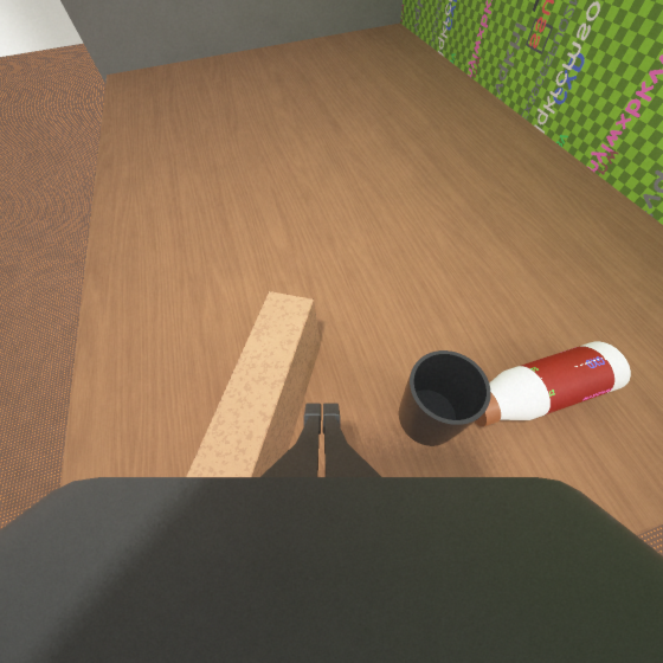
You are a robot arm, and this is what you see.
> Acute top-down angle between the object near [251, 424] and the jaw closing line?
~75°
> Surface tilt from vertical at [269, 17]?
~0°
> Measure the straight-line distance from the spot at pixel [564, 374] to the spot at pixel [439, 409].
~3.9 inches
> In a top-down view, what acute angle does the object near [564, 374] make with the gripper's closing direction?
~17°
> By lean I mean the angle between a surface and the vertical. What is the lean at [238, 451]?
~90°
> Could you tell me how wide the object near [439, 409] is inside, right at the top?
~1.9 inches
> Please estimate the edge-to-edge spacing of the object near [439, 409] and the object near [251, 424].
~3.3 inches
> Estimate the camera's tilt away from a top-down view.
~32°
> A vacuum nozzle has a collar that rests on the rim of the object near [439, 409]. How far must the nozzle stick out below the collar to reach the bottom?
~2.7 inches
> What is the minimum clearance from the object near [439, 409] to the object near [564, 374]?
~0.2 inches
